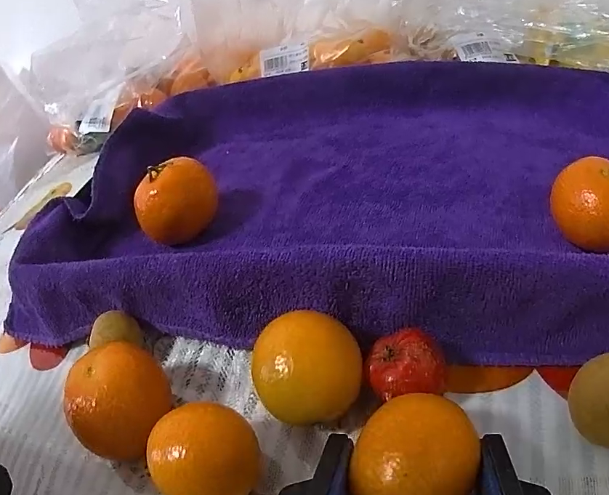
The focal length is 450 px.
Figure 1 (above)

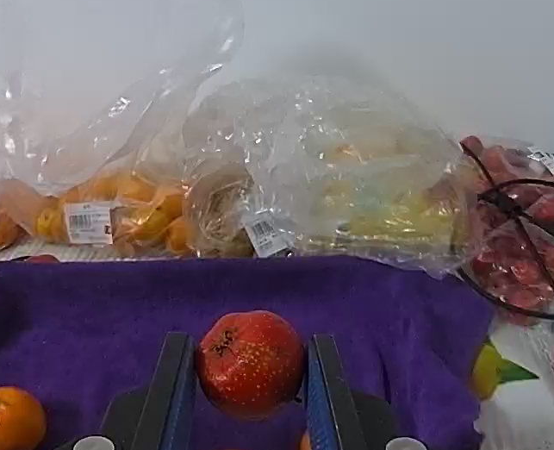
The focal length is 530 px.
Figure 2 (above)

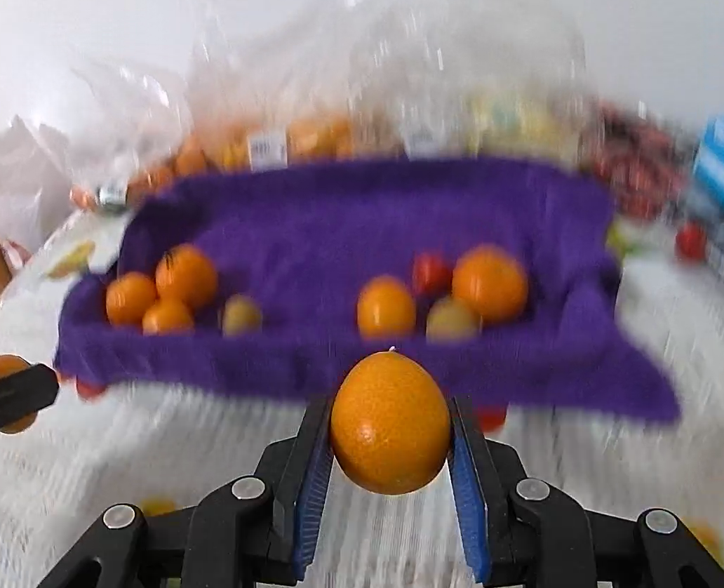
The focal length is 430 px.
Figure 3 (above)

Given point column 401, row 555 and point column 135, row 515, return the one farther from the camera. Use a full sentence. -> Seen from the camera, of point column 401, row 555 and point column 135, row 515 the further one is point column 401, row 555.
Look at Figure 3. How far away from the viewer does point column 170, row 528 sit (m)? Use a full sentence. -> The z-distance from the camera to point column 170, row 528 is 0.071m.
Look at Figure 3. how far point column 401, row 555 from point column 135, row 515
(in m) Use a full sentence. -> The distance from point column 401, row 555 to point column 135, row 515 is 0.124m.
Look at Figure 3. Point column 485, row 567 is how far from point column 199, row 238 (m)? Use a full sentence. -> Point column 485, row 567 lies at a distance from point column 199, row 238 of about 0.356m.
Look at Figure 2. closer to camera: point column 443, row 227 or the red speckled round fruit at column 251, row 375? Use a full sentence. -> Of the red speckled round fruit at column 251, row 375 and point column 443, row 227, the one nearer the lens is the red speckled round fruit at column 251, row 375.
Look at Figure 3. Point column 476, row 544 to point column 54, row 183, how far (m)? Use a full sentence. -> The straight-line distance between point column 476, row 544 and point column 54, row 183 is 0.708m.
